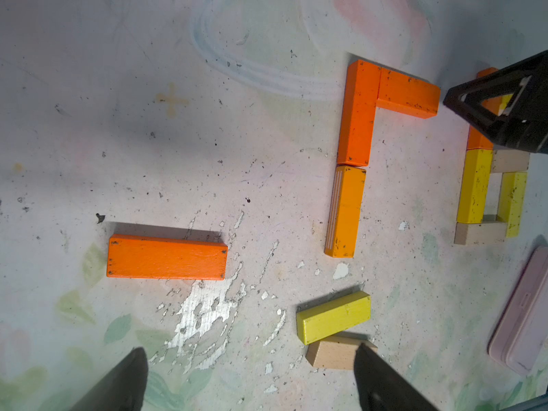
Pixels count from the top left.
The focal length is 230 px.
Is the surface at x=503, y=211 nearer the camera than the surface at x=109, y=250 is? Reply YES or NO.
NO
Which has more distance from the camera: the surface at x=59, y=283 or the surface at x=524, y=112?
the surface at x=524, y=112
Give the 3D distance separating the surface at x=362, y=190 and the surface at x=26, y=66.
approximately 11.1 in
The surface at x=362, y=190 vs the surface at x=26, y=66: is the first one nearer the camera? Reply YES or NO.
NO
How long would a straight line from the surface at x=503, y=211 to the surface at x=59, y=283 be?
approximately 21.2 in
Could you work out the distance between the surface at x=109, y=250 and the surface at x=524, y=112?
approximately 13.3 in
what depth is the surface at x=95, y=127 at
approximately 6.2 in
